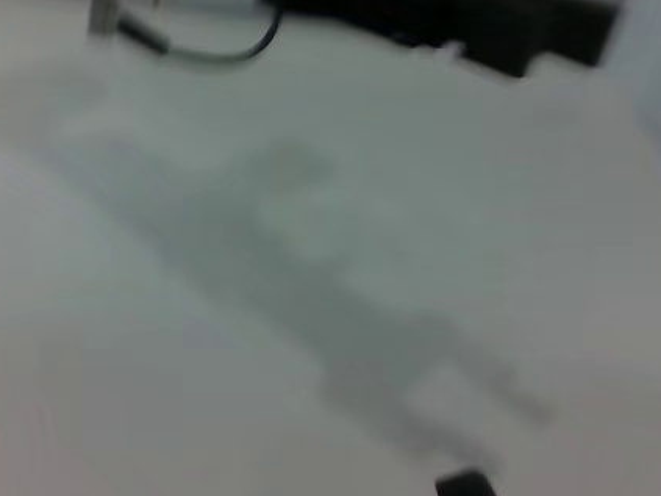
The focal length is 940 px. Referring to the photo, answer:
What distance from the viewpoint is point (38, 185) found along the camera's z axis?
0.557 meters

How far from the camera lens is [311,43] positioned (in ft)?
2.580

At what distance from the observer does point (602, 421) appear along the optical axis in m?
0.491

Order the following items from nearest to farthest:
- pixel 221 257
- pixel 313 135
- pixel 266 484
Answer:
pixel 266 484 < pixel 221 257 < pixel 313 135

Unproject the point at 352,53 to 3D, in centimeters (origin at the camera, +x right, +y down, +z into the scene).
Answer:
(1.8, -16.2, 78.8)

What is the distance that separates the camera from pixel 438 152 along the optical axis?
686 mm

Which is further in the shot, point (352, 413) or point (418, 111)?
point (418, 111)

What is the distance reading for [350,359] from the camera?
0.490 metres

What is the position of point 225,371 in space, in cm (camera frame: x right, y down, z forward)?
(-5.1, 6.1, 46.4)

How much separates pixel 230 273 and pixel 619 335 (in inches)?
8.90

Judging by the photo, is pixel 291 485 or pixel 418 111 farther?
pixel 418 111

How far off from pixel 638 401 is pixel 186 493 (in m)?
0.249

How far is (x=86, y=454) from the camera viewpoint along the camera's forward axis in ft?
1.335

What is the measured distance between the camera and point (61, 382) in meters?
0.437

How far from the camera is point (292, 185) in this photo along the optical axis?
2.015ft

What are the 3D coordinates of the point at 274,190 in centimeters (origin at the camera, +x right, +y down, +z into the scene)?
(-3.6, -3.7, 60.5)

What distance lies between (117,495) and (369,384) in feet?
0.462

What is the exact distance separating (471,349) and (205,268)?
15.3cm

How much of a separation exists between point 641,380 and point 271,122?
0.996ft

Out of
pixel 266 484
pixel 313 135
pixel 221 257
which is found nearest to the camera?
pixel 266 484

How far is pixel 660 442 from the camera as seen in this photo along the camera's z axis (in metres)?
0.488

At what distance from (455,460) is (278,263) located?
0.158 meters

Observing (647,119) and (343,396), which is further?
(647,119)
